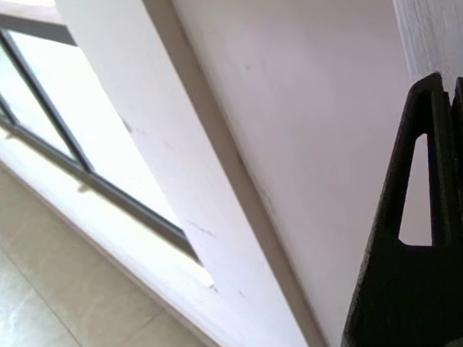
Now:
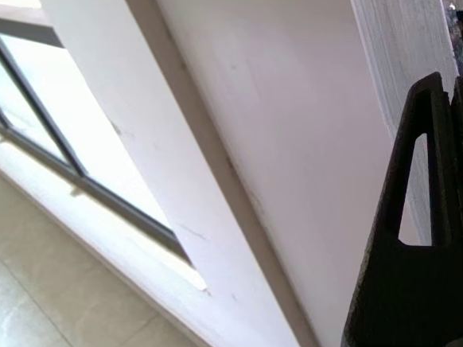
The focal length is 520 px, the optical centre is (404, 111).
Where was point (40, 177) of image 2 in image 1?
[48, 174]
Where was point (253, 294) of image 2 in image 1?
[261, 291]
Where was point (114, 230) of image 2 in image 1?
[120, 226]
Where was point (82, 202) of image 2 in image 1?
[89, 198]
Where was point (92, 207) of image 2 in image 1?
[99, 203]
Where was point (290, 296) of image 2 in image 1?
[298, 293]
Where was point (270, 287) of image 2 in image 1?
[279, 285]
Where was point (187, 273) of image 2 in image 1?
[194, 270]
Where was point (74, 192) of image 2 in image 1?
[81, 188]
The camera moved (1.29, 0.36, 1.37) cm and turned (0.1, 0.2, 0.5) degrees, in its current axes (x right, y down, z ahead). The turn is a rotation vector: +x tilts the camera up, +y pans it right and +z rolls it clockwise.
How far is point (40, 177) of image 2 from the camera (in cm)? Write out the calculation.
In image 1: (48, 174)
Lens distortion: small
Corrected for the turn = (48, 174) rotated by (-0.1, -0.2, -0.5) degrees = (46, 178)
Disparity in x = 46 − 40 = 6 px, too small to triangulate
Depth ≈ 245.7 cm
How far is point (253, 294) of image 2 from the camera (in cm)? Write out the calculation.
In image 1: (261, 291)
Lens distortion: small
Corrected for the turn = (261, 291) rotated by (-0.1, -0.2, -0.5) degrees = (261, 293)
Disparity in x = 261 − 253 = 8 px, too small to triangulate
Depth ≈ 105.2 cm
